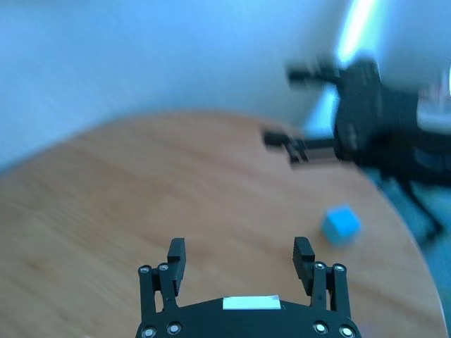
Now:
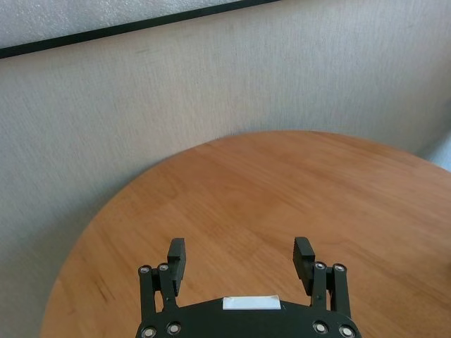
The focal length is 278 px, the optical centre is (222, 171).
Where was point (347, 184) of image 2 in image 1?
[232, 165]
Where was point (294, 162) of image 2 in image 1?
[179, 147]
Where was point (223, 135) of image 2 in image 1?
[100, 123]
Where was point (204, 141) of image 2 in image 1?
[75, 132]
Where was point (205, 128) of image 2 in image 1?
[74, 117]
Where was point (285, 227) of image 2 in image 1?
[171, 223]
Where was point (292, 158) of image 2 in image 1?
[177, 142]
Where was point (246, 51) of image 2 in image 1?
[110, 23]
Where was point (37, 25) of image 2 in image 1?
out of view
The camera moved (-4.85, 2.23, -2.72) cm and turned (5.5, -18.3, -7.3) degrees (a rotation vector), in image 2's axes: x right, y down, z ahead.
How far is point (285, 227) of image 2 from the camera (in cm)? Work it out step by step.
In image 1: (171, 223)
Lens distortion: small
With the camera's turn undone = (171, 223) rotated by (-5.5, 18.3, 7.3) degrees = (252, 249)
Disparity in x = 252 − 285 = -33 px
Pixels from centre = 252 − 222 = 30 px
Depth = (focal length × move right − pixels from centre × move ahead) / disparity = (278 × (-4.85) − 30 × (-2.72)) / (-33) = (-1348.3 − (-81.6)) / (-33) = -1266.7 / (-33) = 38.4 cm
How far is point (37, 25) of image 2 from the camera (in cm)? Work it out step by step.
In image 1: out of view, so can't triangulate
Estimated depth ≈ 35.5 cm
